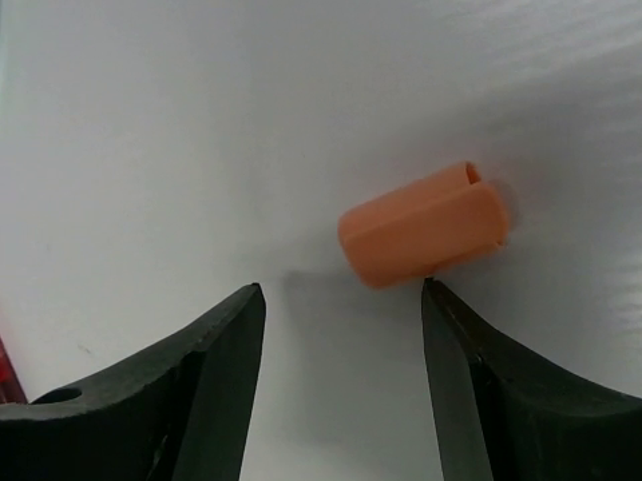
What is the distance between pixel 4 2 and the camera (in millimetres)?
174

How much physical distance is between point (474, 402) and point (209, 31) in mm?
122

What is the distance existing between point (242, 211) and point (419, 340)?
6.6cm

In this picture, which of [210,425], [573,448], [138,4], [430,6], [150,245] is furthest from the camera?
[150,245]

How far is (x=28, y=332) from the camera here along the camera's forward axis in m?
0.229

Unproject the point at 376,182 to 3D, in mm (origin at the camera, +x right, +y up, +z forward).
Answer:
(15, 16, 144)

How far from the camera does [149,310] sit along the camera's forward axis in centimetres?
19.6

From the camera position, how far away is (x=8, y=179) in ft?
0.661

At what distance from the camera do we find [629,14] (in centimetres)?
10.7

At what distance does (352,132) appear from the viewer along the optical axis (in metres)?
0.142

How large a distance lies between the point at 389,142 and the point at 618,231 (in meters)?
0.061

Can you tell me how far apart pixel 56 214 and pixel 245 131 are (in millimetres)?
88

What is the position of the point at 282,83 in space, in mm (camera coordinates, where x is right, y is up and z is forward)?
(-10, 43, 145)

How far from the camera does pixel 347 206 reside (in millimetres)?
150

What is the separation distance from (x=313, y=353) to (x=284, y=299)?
0.020 meters

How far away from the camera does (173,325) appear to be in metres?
0.194

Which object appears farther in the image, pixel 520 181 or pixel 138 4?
pixel 138 4

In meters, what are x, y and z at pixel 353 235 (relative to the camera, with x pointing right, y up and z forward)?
(0.009, 0.001, 0.140)

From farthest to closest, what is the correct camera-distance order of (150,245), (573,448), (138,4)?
1. (150,245)
2. (138,4)
3. (573,448)

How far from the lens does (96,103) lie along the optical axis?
0.173 m

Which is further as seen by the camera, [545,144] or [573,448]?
[545,144]

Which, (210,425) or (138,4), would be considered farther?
(138,4)

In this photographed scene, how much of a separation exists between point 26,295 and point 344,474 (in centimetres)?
14.4
